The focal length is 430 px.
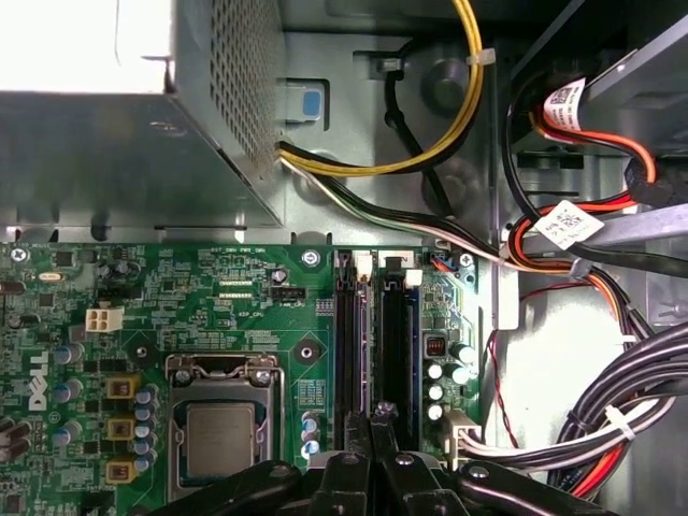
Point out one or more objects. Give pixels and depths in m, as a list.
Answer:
- green motherboard (215, 291): 0.196 m
- metal power supply box (108, 129): 0.071 m

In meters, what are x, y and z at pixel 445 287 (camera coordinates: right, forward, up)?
(0.048, 0.200, -0.011)

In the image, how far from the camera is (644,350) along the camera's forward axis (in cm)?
14.9

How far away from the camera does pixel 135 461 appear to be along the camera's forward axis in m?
0.184

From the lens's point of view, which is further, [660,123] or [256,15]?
[660,123]

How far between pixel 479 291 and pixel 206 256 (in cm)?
13.2

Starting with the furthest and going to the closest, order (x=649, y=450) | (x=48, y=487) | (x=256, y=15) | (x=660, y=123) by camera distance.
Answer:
(x=649, y=450) > (x=48, y=487) > (x=660, y=123) > (x=256, y=15)

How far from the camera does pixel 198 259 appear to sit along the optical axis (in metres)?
0.197

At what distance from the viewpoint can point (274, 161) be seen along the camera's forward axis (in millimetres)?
171

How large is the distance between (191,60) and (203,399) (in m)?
0.158

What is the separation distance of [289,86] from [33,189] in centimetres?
13.0

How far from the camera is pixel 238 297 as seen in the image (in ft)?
0.645

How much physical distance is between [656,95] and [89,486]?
10.79 inches

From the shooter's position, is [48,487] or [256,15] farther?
[48,487]

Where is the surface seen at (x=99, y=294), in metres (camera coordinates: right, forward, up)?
(-0.111, 0.193, -0.014)

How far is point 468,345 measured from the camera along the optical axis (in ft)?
0.644

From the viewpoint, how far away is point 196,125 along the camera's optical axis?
7.0 centimetres

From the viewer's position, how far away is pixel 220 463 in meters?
0.187
